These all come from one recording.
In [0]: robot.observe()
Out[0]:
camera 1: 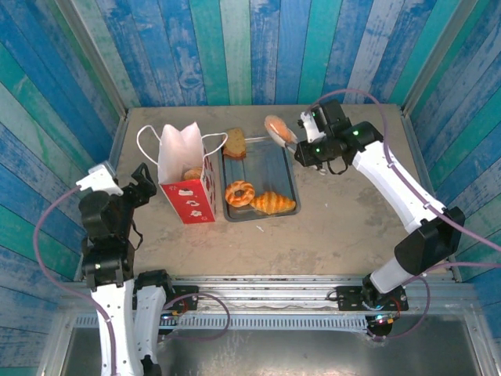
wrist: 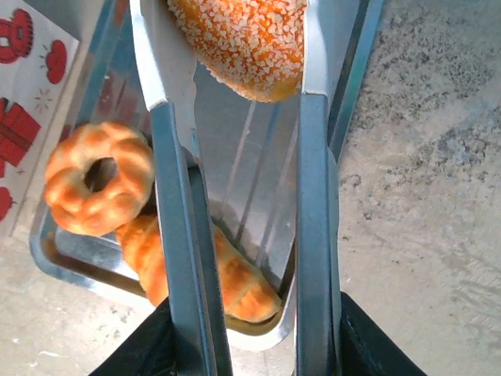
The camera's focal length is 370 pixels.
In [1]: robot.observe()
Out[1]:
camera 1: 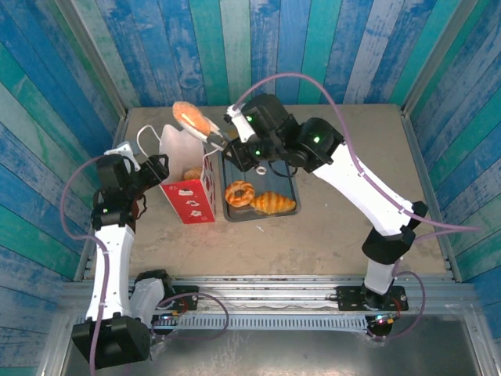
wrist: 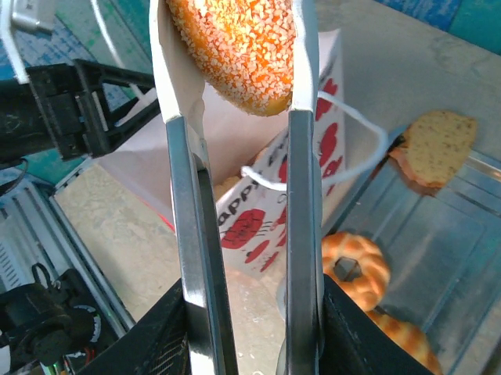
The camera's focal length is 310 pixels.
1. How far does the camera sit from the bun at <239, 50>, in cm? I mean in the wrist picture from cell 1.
11.5
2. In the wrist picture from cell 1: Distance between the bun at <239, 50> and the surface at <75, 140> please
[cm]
16.0
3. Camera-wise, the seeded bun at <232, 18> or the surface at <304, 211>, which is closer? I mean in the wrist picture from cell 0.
surface at <304, 211>
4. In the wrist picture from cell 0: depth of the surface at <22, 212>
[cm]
36.6
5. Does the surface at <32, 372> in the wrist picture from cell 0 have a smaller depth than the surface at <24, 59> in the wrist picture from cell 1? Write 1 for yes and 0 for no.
1
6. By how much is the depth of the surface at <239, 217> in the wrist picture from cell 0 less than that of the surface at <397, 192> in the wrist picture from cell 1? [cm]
12.0
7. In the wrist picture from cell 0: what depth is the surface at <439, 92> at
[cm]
30.6
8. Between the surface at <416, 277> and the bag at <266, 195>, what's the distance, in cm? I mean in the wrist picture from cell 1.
26.6
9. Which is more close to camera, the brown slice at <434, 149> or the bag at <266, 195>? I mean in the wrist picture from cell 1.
bag
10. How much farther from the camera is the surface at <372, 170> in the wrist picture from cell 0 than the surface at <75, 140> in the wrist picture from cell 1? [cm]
9.1
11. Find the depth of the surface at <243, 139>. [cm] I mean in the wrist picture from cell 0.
33.2
